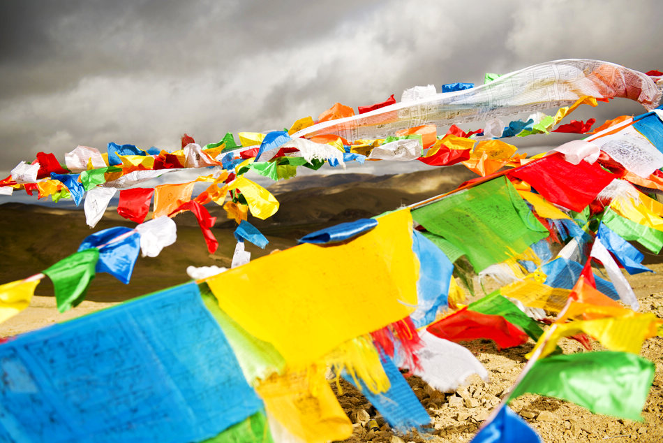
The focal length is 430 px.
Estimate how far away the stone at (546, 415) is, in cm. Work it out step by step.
Opposite edges: (537, 416), (554, 417)
Real span ≈ 9.4 cm
Span in the image = √((554 − 537)² + (417 − 416)²) = 17 px
Depth = focal length × real span ÷ span in the image = 430 × 9.4 ÷ 17 = 237.8 cm
